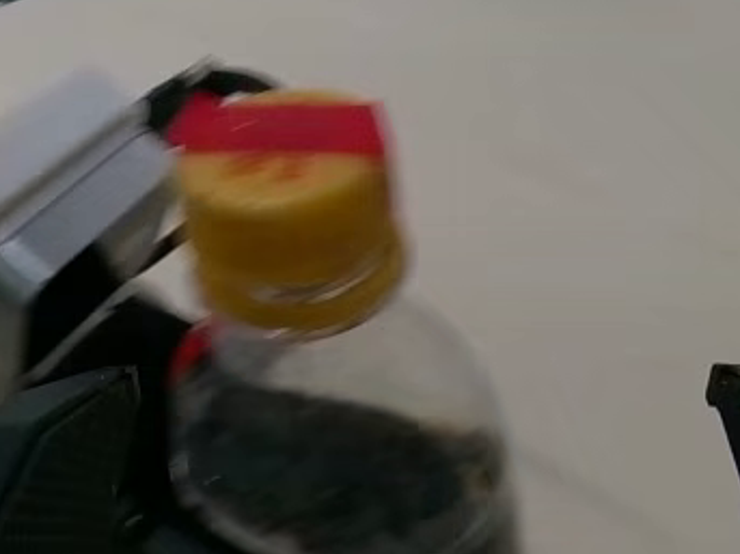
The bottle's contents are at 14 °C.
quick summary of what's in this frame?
A blurry close-up of a clear plastic bottle with dark contents and a yellow cap, next to grey and black gripper parts over a pale surface.
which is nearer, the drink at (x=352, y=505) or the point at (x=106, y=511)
the point at (x=106, y=511)
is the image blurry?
Yes, quite blurry.
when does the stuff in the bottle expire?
Can't tell, no expiry date is readable in the photo.
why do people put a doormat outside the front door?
So people can wipe dirt off their shoes before coming in.
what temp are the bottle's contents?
14 °C
